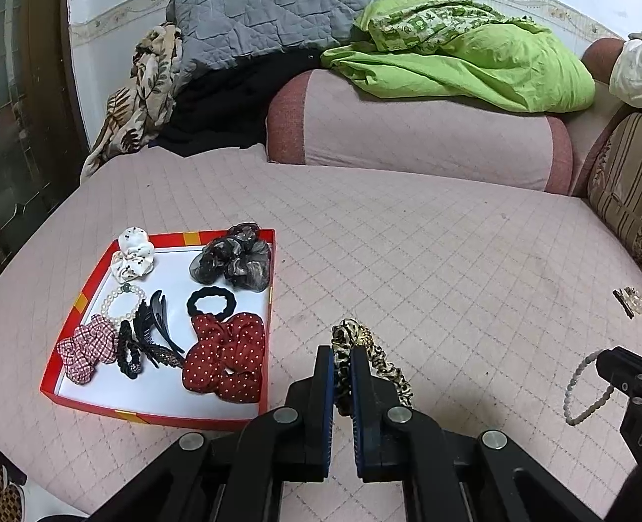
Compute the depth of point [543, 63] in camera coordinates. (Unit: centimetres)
Close to 47.2 cm.
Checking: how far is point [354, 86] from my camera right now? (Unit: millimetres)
The camera is 618 mm from point [354, 86].
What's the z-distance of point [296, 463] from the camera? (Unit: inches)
Looks like 2.5 in.
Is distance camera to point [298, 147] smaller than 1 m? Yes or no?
yes
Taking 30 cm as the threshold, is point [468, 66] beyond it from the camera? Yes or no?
yes
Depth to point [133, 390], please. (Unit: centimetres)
Its depth is about 24.6 cm.
